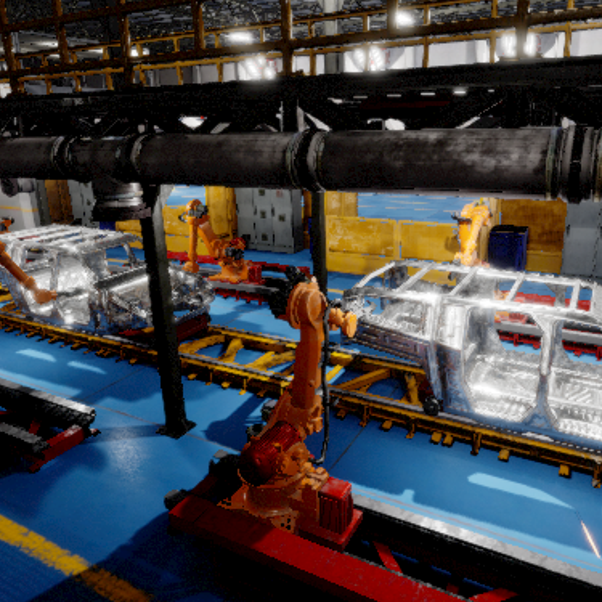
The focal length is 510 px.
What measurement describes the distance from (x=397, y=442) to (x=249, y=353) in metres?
3.48

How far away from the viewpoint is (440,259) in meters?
12.1

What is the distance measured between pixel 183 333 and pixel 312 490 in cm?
506

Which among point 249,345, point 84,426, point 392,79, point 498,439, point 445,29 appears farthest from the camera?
point 249,345

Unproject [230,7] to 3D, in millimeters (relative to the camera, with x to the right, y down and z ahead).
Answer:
(-3009, -12801, 21794)

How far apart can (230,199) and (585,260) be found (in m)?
10.3

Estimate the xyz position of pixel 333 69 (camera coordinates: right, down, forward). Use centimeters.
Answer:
(99, -696, 1493)

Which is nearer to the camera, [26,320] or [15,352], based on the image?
[15,352]

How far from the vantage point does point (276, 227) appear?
15756mm

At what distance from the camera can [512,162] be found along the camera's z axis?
3.26 metres

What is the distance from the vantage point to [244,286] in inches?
454

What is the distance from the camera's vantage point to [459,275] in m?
7.07

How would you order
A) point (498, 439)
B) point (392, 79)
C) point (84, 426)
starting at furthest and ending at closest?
point (84, 426), point (498, 439), point (392, 79)

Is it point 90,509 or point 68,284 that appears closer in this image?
point 90,509

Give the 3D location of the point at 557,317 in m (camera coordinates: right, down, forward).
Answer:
(2.70, 0.16, 5.19)

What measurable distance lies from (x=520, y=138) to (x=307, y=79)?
2.03 meters

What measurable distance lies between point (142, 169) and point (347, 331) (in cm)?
264

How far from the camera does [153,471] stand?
618 cm

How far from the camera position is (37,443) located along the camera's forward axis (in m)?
6.38

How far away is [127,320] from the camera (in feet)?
29.8

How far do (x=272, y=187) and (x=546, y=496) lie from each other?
4212 mm

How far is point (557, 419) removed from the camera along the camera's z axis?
19.6 ft

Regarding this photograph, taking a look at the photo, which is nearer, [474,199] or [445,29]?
[445,29]
